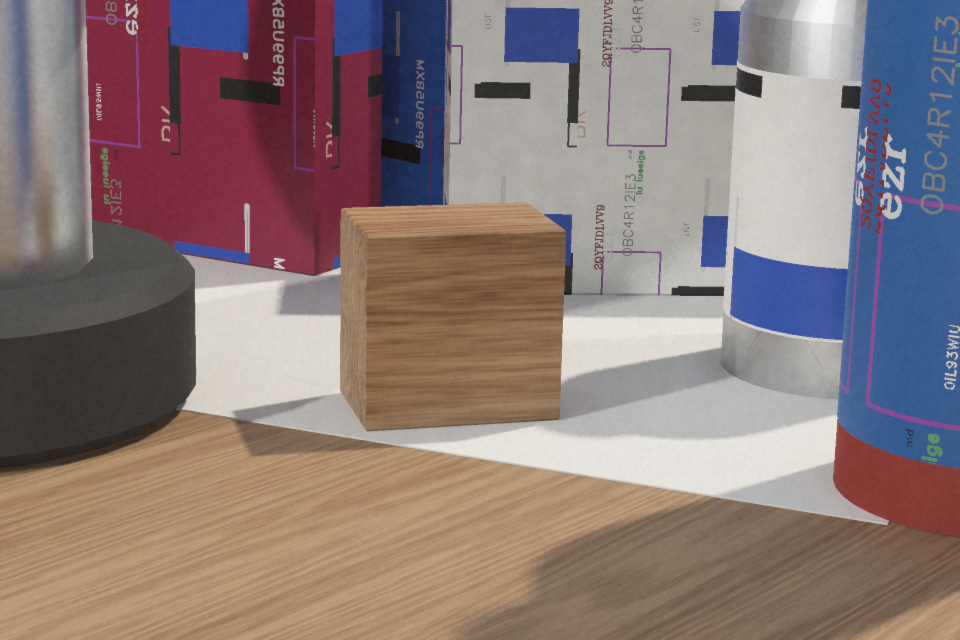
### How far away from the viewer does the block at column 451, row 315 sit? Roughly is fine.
Close to 47 centimeters.

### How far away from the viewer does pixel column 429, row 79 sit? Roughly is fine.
Close to 65 centimeters.

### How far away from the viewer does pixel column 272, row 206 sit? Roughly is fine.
Close to 62 centimeters.

